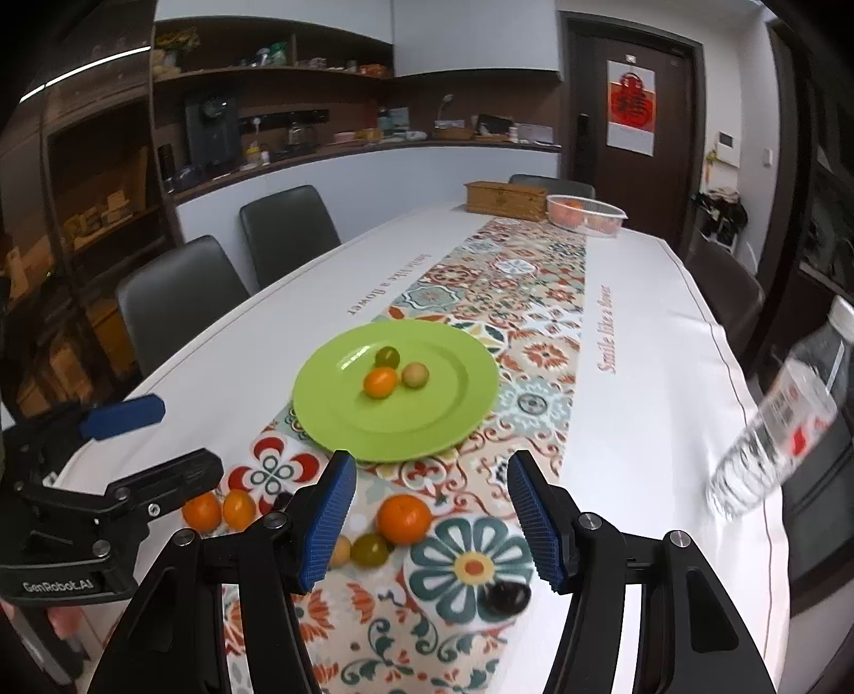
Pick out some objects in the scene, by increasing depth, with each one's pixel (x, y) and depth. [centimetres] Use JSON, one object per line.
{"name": "light brown round fruit", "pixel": [340, 555], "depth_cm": 20.0}
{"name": "dark green fruit", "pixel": [370, 550], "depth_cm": 20.1}
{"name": "orange fruit", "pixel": [403, 519], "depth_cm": 21.0}
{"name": "orange fruit", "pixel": [380, 381], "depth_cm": 32.7}
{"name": "green plate", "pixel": [330, 403], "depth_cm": 33.3}
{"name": "light brown round fruit", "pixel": [414, 375], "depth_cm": 33.9}
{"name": "dark green fruit", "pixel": [387, 356], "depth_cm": 36.6}
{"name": "dark gray chair", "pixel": [166, 302], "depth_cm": 66.8}
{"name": "clear plastic bowl", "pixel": [580, 215], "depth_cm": 80.1}
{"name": "brown wooden box", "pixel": [507, 200], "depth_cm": 92.3}
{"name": "dark gray chair", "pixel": [285, 230], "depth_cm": 102.7}
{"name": "dark gray chair", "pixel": [554, 186], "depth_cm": 108.2}

